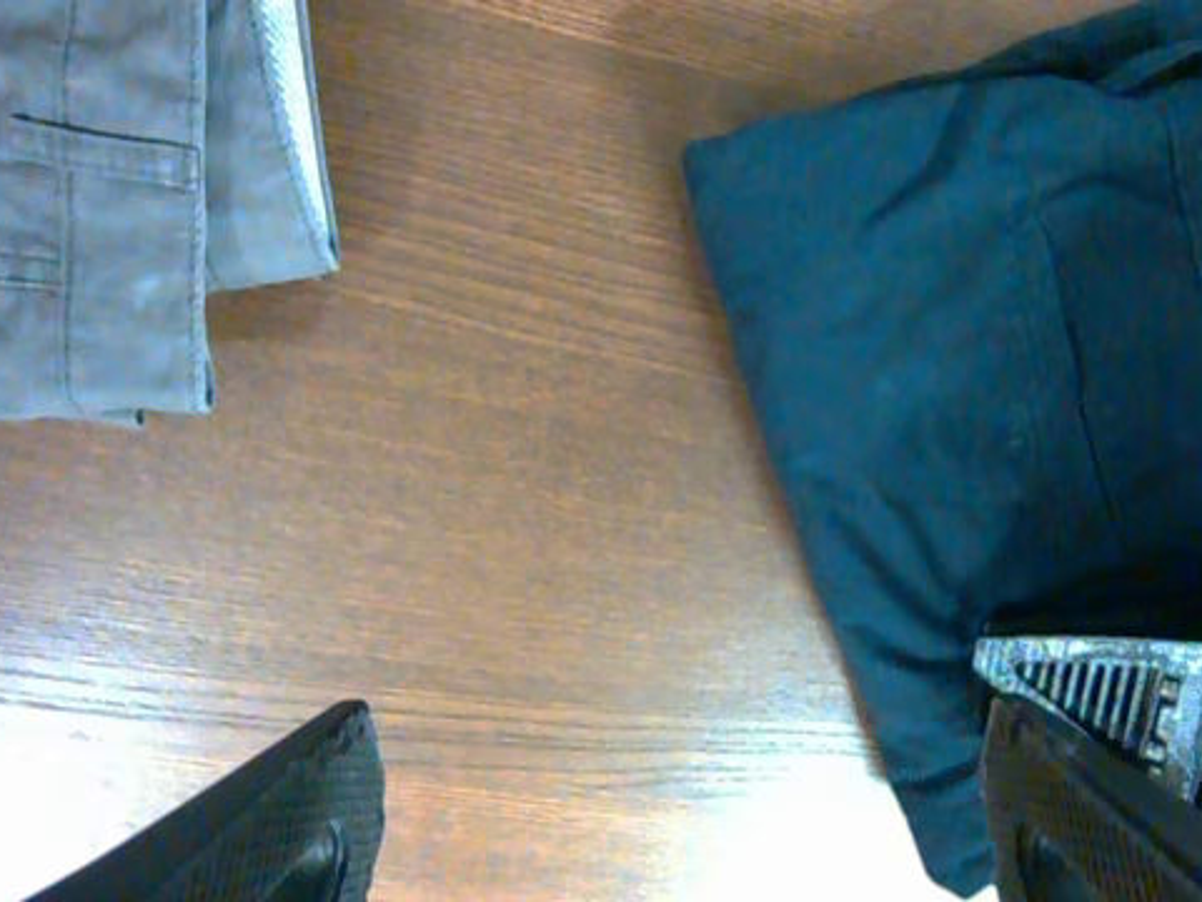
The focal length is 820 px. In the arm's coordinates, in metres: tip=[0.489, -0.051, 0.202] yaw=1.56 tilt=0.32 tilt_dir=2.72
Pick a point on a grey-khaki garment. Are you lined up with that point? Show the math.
Grey-khaki garment: at (111, 184)
Going straight down, the gripper lands at: (610, 452)
Offset right in the picture: about -0.141 m
Offset up in the picture: about 0.085 m
Picture right, in the arm's axes = (cos(yaw), sin(yaw)) = (cos(1.56), sin(1.56)) = (0.011, 1.000)
Picture up, in the arm's axes = (-sin(yaw), cos(yaw)) = (-1.000, 0.011)
Move = offset right * picture right + offset up * picture up = -0.141 * (0.011, 1.000) + 0.085 * (-1.000, 0.011) = (-0.087, -0.140) m
New position = tip + move = (0.489, -0.051) + (-0.087, -0.140) = (0.402, -0.191) m
Distance to move = sqrt((-0.087)^2 + (-0.140)^2) = 0.165 m
Lined up (within 0.02 m)? 0.165 >= 0.02, so no
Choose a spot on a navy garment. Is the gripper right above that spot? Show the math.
Navy garment: at (1078, 254)
Going straight down, the gripper lands at: (610, 452)
Offset right in the picture: about 0.176 m
Offset up in the picture: about 0.075 m
Picture right, in the arm's axes = (cos(yaw), sin(yaw)) = (cos(1.56), sin(1.56)) = (0.011, 1.000)
Picture up, in the arm's axes = (-sin(yaw), cos(yaw)) = (-1.000, 0.011)
Move = offset right * picture right + offset up * picture up = 0.176 * (0.011, 1.000) + 0.075 * (-1.000, 0.011) = (-0.073, 0.177) m
New position = tip + move = (0.489, -0.051) + (-0.073, 0.177) = (0.416, 0.126) m
Distance to move = sqrt((-0.073)^2 + 0.177^2) = 0.191 m
Lined up (within 0.02 m)? 0.191 >= 0.02, so no
